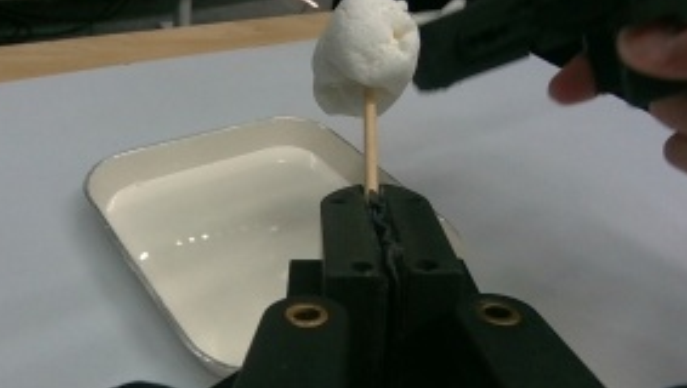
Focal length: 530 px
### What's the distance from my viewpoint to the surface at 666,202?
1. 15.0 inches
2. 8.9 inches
1

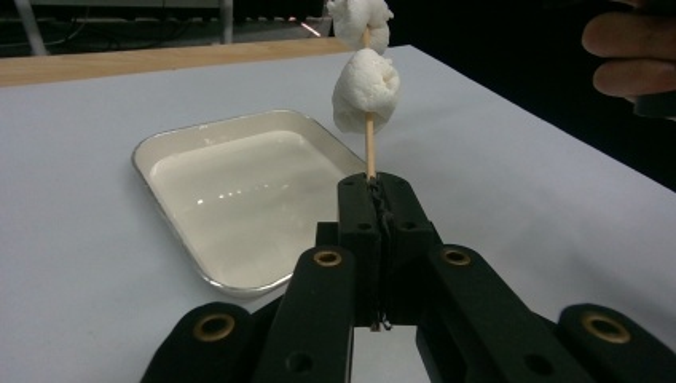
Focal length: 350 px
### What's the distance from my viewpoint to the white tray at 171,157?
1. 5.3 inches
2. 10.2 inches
2

